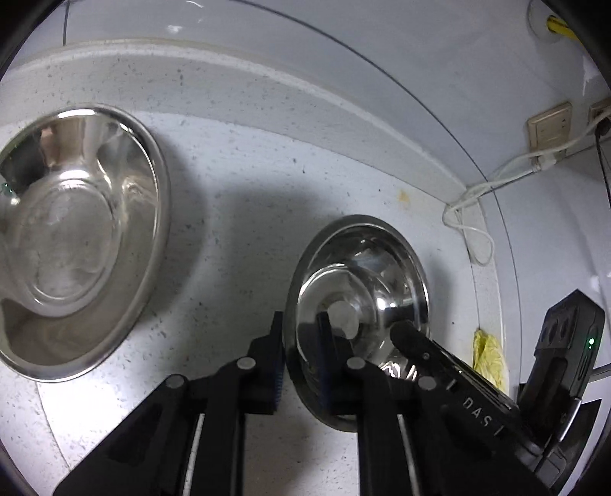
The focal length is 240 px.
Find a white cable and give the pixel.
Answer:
(484, 189)

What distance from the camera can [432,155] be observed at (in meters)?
0.18

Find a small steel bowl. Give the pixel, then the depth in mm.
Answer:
(366, 282), 155 mm

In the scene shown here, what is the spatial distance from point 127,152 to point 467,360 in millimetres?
405

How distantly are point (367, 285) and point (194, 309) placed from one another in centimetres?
11.1

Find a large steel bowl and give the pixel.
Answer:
(72, 237)

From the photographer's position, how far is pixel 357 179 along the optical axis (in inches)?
7.09

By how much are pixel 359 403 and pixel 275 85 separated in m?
0.15

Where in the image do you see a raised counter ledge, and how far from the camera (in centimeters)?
(266,92), 10.7 centimeters

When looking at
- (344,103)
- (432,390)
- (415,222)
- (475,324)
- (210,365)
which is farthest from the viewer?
(475,324)

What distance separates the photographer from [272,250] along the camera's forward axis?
0.400ft

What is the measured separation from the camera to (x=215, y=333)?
0.313ft

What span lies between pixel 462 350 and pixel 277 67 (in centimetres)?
34.2

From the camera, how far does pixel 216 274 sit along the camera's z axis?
0.10 m

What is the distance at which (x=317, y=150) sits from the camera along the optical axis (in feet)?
0.53

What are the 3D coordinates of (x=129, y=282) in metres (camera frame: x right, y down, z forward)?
(-0.073, 0.011, 0.079)

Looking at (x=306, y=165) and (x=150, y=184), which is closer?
(x=150, y=184)

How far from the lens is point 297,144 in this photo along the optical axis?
0.497 ft

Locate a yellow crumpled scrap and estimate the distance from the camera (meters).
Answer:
[489,355], 0.268 meters

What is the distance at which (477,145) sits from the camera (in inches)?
6.54

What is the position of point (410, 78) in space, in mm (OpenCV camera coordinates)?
(67, -110, 102)

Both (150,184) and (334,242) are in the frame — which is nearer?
(150,184)
